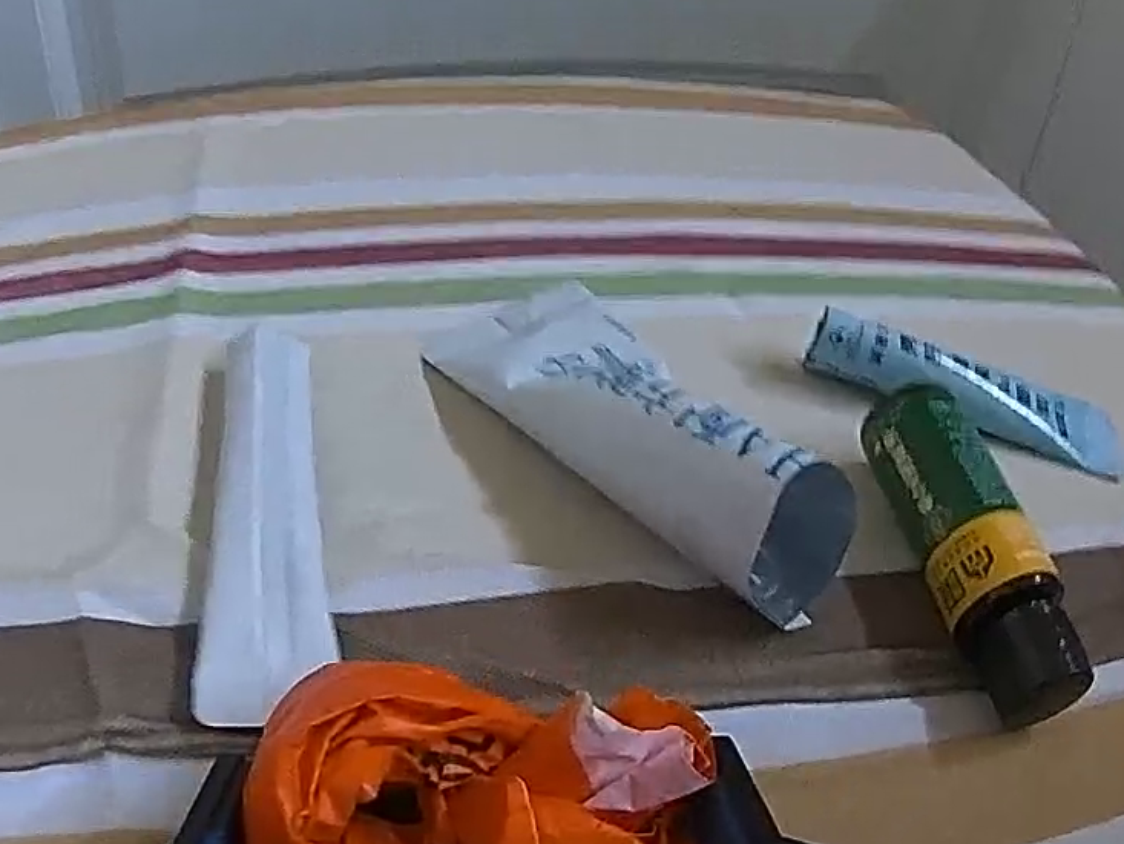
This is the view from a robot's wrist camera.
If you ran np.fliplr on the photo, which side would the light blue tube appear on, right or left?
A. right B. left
B
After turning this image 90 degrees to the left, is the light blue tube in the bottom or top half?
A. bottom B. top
B
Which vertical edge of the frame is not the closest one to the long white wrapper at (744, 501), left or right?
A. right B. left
B
